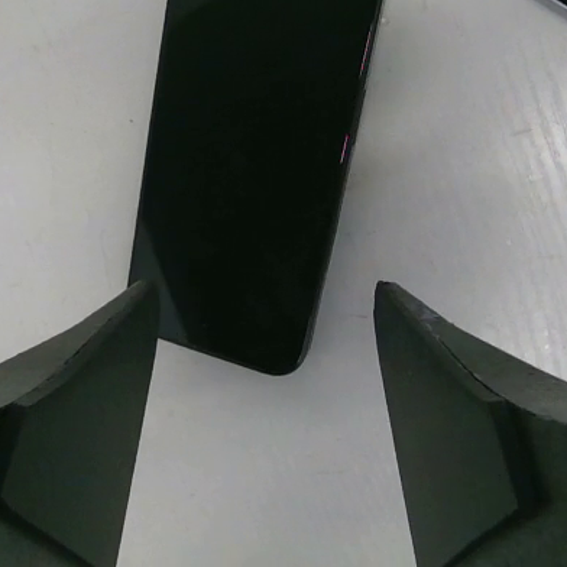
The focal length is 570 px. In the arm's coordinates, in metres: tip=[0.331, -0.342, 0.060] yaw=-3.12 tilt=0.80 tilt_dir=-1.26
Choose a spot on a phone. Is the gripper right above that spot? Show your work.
Phone: pixel (274, 6)
Spot straight below the gripper: (303, 265)
Gap right in the image ≈ -0.010 m
Gap up in the image ≈ 0.083 m
Image right, in the arm's axes = (cos(yaw), sin(yaw)) = (cos(-3.12), sin(-3.12)) = (-1.000, -0.022)
Image up, in the arm's axes = (-sin(yaw), cos(yaw)) = (0.022, -1.000)
Move = gap right * image right + gap up * image up = -0.010 * (-1.000, -0.022) + 0.083 * (0.022, -1.000) = (0.012, -0.083) m
New position = tip + move = (0.331, -0.342) + (0.012, -0.083) = (0.343, -0.425) m
Length of the move = sqrt(0.012^2 + (-0.083)^2) = 0.084 m
Lined up (within 0.02 m)? 0.084 >= 0.02, so no
